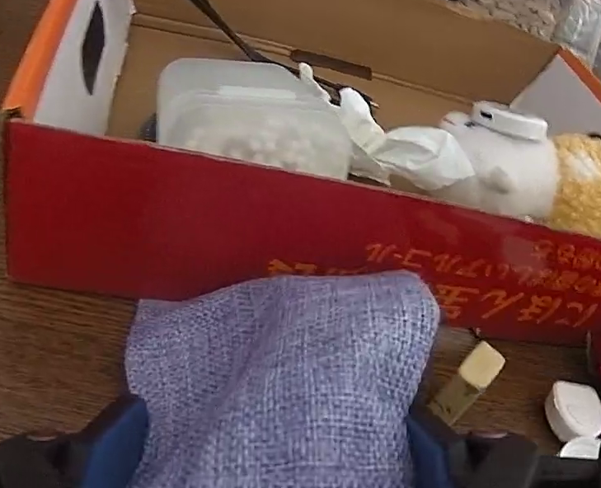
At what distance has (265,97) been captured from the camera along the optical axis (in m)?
0.212

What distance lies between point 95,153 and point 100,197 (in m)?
0.017

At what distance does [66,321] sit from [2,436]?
50mm

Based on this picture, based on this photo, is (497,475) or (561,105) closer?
(497,475)

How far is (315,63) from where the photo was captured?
39.8 centimetres

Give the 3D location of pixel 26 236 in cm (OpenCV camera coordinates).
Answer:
(-8.8, -0.3, 18.6)

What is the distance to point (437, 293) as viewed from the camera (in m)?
0.232

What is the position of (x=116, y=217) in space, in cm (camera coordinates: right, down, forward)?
(-5.6, -0.8, 18.4)

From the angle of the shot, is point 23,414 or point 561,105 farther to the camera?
point 561,105

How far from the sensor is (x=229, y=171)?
175mm

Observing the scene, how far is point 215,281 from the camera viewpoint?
8.32 inches

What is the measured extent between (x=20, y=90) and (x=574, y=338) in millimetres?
258

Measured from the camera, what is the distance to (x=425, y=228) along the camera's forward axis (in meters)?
0.202

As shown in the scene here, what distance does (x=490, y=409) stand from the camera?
0.236m

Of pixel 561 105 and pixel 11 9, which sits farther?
pixel 561 105

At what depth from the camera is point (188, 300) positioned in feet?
0.700

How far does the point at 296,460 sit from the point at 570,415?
157 millimetres
